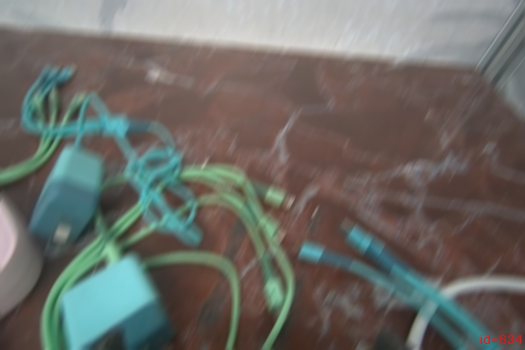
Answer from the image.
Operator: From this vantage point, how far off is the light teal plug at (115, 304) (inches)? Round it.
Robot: Depth: 5 inches.
